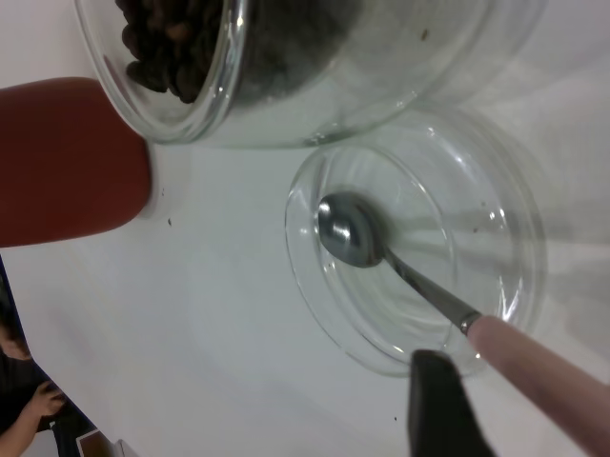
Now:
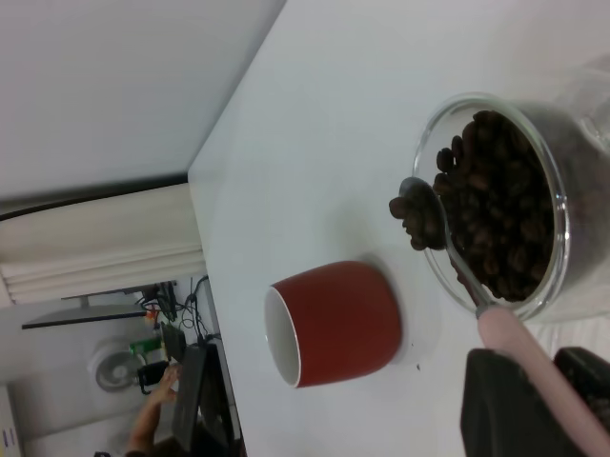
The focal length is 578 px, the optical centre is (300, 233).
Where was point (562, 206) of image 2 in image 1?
out of view
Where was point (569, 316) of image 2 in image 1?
[333, 155]
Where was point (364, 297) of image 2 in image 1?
[98, 130]
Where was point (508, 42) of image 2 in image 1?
out of view
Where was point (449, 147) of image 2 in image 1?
out of view
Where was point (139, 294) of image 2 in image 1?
out of view
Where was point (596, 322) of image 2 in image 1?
[363, 162]
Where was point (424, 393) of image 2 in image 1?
[179, 254]
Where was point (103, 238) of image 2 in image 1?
out of view
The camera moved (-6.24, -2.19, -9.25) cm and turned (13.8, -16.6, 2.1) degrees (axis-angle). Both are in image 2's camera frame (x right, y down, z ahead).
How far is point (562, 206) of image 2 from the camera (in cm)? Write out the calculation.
Same point in image 1: out of view, so can't triangulate
Depth by eye: about 20.5 cm
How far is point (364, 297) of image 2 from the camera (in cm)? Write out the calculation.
Same point in image 1: (98, 130)
Lens distortion: small
Corrected for the turn = (98, 130) rotated by (-13.8, 16.6, -2.1) degrees = (274, 277)
Disparity in x = 274 - 364 = -90 px
Pixels from centre = 274 - 300 = -26 px
Depth = (focal length * move right - pixels from centre * move ahead) / disparity = (578 * (-6.24) - (-26) * (-9.25)) / (-90) = (-3606.72 - 240.5) / (-90) = -3847.22 / (-90) = 42.7 cm
